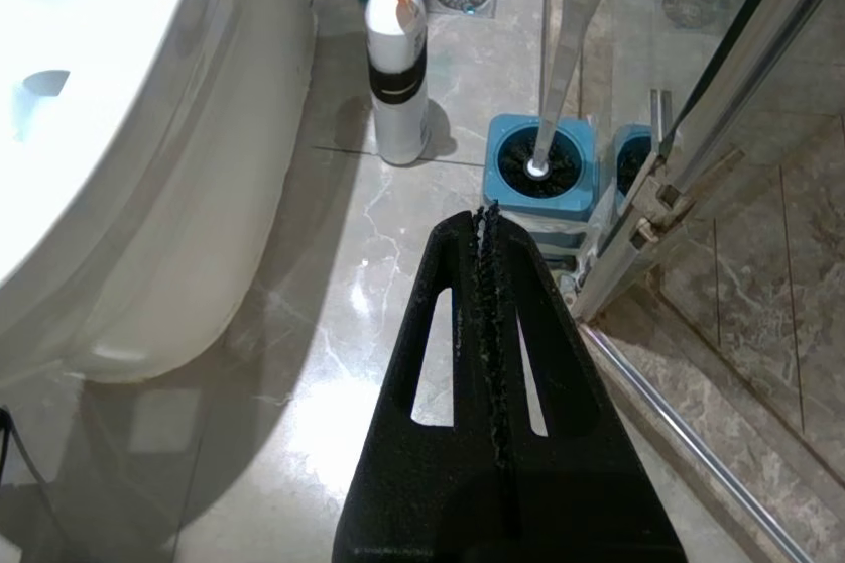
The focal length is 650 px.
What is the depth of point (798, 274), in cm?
70.8
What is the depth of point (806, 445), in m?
0.64
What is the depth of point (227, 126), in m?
0.56
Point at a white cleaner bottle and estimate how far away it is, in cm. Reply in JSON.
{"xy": [394, 6], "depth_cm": 60.0}
